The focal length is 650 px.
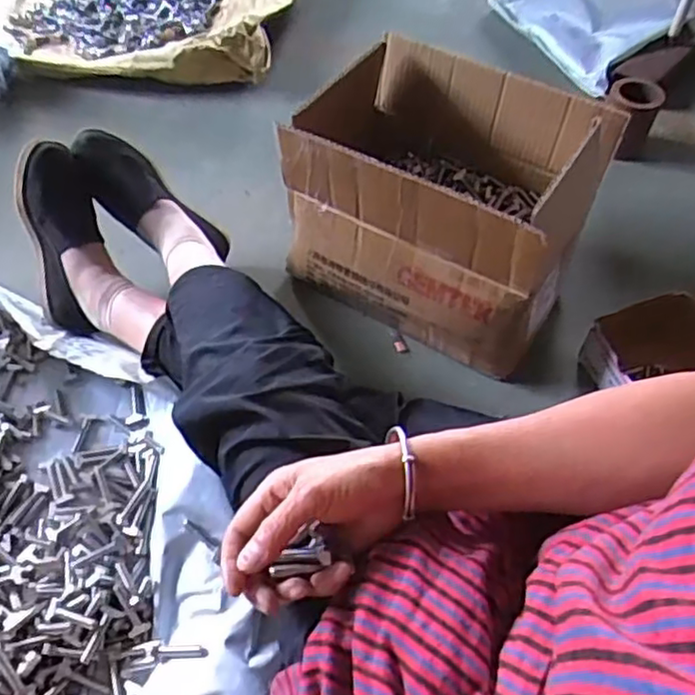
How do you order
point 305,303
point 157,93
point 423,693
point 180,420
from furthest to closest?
point 157,93 → point 305,303 → point 180,420 → point 423,693

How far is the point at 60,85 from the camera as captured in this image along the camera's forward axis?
1240 mm

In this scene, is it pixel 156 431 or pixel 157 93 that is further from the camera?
pixel 157 93

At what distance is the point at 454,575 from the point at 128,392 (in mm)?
570

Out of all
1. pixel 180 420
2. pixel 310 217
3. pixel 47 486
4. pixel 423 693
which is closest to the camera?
pixel 423 693

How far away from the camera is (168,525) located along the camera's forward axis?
688mm

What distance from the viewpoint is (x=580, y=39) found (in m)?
1.31

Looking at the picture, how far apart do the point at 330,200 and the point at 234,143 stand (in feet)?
1.49

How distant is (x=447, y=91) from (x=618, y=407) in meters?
0.61

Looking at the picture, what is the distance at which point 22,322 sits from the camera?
896mm

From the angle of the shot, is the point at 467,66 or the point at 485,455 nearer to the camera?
the point at 485,455

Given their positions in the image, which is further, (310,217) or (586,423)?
(310,217)

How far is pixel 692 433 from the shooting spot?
1.226 ft

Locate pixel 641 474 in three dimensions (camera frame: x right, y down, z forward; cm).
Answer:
(17.4, 7.5, 38.6)

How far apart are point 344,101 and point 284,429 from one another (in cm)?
53.4

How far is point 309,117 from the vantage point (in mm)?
812

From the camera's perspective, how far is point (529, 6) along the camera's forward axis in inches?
53.57

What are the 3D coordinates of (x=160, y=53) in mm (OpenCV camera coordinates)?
(-348, -546, 1214)

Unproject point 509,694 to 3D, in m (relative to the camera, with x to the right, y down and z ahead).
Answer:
(0.082, 0.175, 0.330)

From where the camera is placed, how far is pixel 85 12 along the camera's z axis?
4.527 feet

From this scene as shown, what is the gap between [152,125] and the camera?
1193 mm

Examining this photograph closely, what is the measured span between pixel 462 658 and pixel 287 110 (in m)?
1.07

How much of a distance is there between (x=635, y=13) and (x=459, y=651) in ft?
4.41
